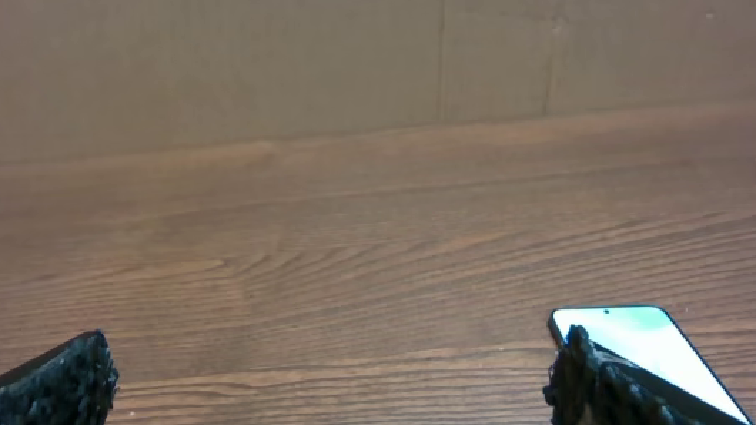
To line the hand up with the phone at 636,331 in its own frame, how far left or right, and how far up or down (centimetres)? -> It's 18.6 centimetres right and 13.2 centimetres down in the gripper's frame.
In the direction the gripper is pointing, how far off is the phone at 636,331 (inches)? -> Roughly 6.0 inches.
